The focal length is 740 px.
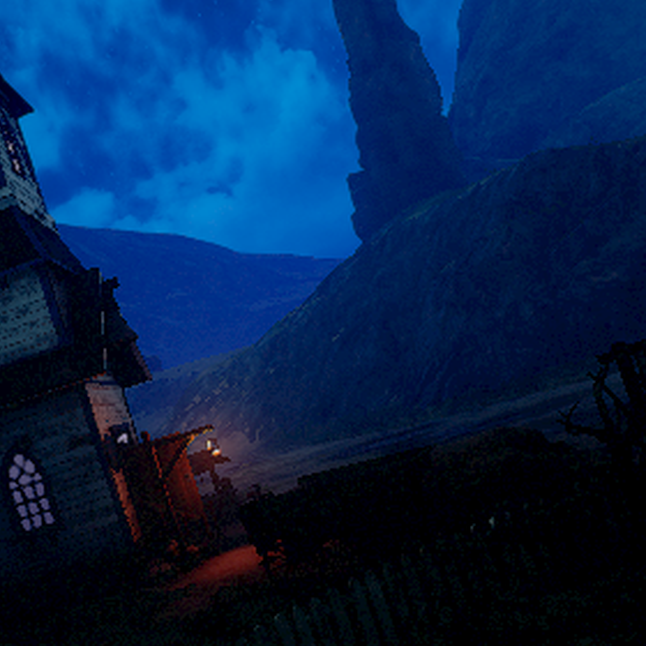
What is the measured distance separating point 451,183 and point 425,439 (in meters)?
50.8

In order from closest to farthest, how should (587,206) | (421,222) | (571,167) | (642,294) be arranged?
1. (642,294)
2. (587,206)
3. (571,167)
4. (421,222)

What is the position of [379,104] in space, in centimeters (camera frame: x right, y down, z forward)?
(510, -2132, 7702)

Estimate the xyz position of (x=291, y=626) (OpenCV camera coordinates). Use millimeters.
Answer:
(-320, 3110, 7392)

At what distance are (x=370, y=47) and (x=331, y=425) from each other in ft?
146

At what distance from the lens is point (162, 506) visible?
17.4m

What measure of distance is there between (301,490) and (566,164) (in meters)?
40.5

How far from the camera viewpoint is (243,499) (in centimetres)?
2644

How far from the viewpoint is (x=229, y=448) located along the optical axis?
54.9 m

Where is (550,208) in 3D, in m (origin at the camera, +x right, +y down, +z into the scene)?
(12.74, -6.41, 46.23)

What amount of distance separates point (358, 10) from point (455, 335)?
46.7 m

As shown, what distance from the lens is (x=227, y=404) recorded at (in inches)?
2471

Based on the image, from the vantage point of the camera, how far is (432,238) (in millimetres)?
56623

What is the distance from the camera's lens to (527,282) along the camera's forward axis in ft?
139

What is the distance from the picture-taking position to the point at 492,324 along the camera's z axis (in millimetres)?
42418

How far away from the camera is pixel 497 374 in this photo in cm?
3961

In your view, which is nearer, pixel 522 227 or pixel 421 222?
pixel 522 227

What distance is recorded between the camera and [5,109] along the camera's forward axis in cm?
1976

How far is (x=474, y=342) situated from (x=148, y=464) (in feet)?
91.5

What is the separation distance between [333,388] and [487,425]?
27.7m

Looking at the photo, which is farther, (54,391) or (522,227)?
(522,227)

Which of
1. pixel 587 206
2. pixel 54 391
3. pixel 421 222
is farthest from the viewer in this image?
pixel 421 222

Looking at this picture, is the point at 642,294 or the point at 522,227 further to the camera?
the point at 522,227
